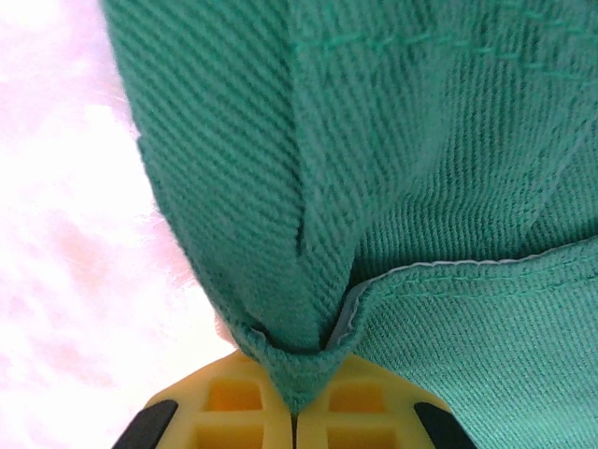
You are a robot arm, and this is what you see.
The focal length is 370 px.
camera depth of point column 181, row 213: 63 mm
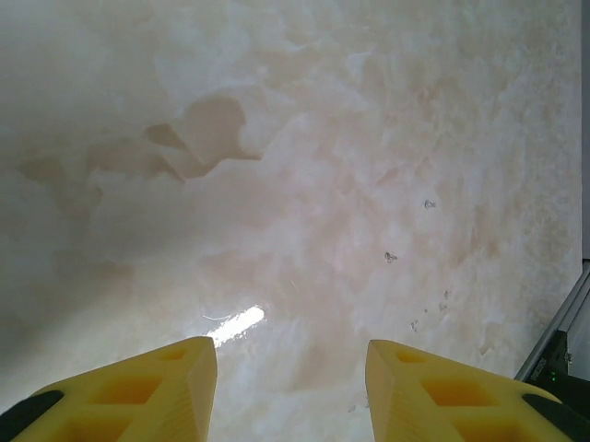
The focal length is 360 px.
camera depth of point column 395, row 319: 216 mm
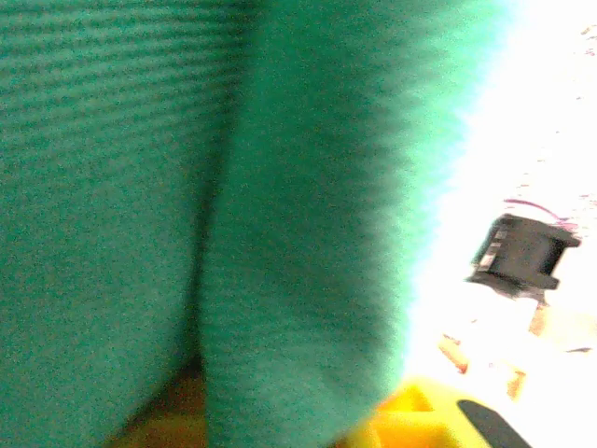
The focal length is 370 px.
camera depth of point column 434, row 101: 47 mm
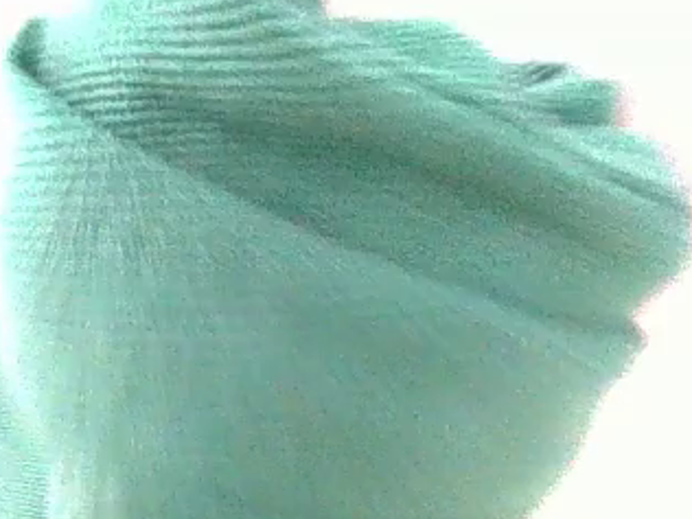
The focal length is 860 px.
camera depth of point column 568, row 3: 155 mm
